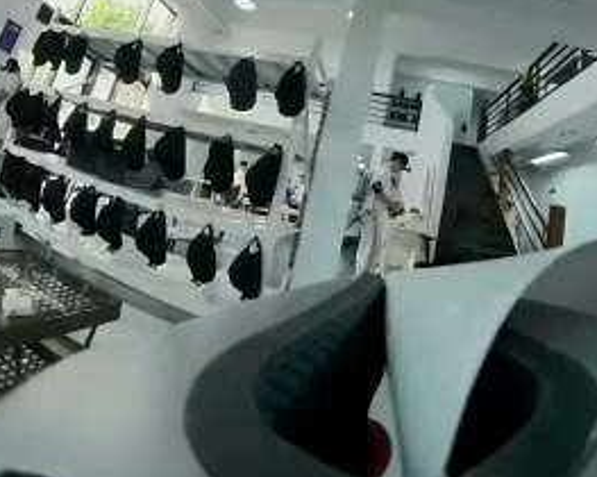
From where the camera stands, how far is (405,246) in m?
3.728

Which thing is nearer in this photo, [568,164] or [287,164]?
[287,164]

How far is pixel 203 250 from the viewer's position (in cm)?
160.1

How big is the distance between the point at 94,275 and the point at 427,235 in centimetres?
308.2

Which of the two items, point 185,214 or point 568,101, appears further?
point 568,101

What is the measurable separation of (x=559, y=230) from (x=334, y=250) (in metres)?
3.046

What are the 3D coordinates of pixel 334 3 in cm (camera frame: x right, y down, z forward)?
(20.5, -163.8, 203.4)

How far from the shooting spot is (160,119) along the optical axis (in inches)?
65.94

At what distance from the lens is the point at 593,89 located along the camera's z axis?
2.563 m

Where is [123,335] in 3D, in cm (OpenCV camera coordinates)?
(-107.1, 63.3, 219.6)

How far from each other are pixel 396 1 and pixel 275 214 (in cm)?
163.6

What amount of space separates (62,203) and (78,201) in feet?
0.530

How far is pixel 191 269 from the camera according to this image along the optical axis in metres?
1.616

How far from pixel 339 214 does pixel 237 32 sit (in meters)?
5.951

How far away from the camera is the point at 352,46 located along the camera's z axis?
1.881 metres

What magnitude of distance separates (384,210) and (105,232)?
9.407 feet

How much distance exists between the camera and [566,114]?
126.42 inches

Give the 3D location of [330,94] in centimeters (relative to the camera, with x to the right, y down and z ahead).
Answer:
(17.4, -85.8, 194.5)

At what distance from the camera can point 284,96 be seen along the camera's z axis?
4.785 feet

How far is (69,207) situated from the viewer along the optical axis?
1.774m

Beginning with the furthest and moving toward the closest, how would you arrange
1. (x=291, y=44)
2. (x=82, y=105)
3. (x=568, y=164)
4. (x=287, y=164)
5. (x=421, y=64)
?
(x=421, y=64)
(x=291, y=44)
(x=568, y=164)
(x=82, y=105)
(x=287, y=164)

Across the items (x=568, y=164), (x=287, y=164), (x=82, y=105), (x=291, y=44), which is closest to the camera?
(x=287, y=164)

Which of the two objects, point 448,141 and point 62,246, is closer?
point 62,246
